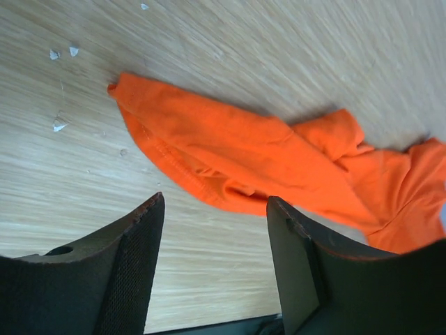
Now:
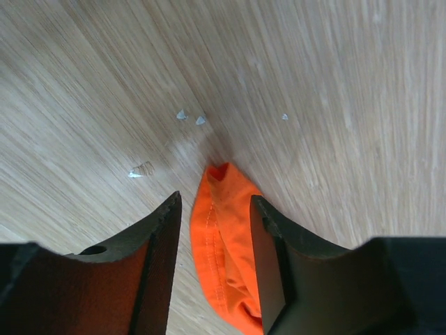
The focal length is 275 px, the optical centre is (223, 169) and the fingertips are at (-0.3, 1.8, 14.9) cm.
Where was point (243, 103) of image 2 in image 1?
[97, 14]
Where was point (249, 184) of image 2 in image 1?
[156, 83]
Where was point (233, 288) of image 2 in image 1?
[210, 177]
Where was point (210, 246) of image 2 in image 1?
[168, 155]
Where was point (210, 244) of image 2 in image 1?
[167, 153]
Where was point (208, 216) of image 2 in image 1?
[143, 129]
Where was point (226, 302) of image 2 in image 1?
[217, 194]
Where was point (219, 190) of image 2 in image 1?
[133, 102]
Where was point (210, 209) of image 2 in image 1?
[140, 122]
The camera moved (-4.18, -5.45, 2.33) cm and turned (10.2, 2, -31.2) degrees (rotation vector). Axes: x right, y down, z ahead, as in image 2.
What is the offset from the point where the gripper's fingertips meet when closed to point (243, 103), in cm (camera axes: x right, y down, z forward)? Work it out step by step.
Same point in image 1: (97, 14)
Lens distortion: small
With the camera's turn undone = (97, 14) rotated by (-10.2, -2, 31.2) degrees = (177, 30)
Disparity in y = 30 - 103 = -73 px
Pixels from centre = 30 - 169 = -139 px
Depth = (focal length * move down - pixels from centre * move ahead) / disparity = (275 * (-5.45) - (-139) * 2.33) / (-73) = (-1498.75 - (-323.87)) / (-73) = -1174.88 / (-73) = 16.1 cm
Right of the camera = (x - centre x) * depth / focal length = (243 - 223) * 16.1 / 275 = 1.2 cm
Down from the camera = (y - centre y) * depth / focal length = (103 - 169) * 16.1 / 275 = -3.9 cm
Offset = (right, down, depth) - fingertips = (1.2, -3.9, 16.1) - (-0.3, 1.8, 14.9) = (1.5, -5.7, 1.2) cm
Between the fingers? no
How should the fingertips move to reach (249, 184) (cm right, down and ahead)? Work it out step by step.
Same point in image 1: (156, 83)
Lens distortion: small
With the camera's turn undone = (156, 83) rotated by (-10.2, -2, 31.2) degrees = (189, 108)
Disparity in y = 108 - 184 = -76 px
Pixels from centre = 108 - 169 = -61 px
Depth = (focal length * move down - pixels from centre * move ahead) / disparity = (275 * (-5.45) - (-61) * 2.33) / (-76) = (-1498.75 - (-142.13)) / (-76) = -1356.62 / (-76) = 17.9 cm
Right of the camera = (x - centre x) * depth / focal length = (249 - 223) * 17.9 / 275 = 1.7 cm
Down from the camera = (y - centre y) * depth / focal length = (184 - 169) * 17.9 / 275 = 1.0 cm
Offset = (right, down, depth) - fingertips = (1.7, 1.0, 17.9) - (-0.3, 1.8, 14.9) = (2.0, -0.8, 3.0) cm
Between the fingers? no
